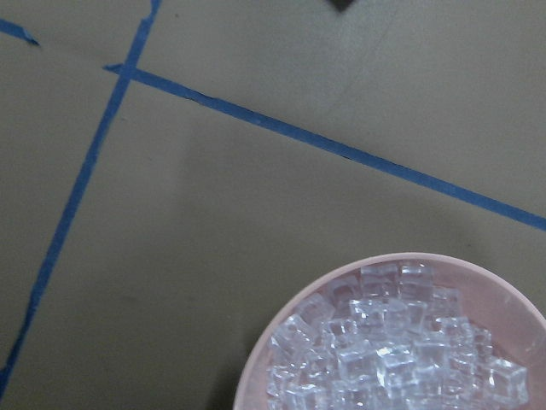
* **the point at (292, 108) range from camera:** 32.6 centimetres
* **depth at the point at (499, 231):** 33.1 centimetres
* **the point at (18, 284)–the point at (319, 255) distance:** 24.2 centimetres
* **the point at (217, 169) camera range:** 32.2 centimetres
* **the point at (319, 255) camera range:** 32.4 centimetres
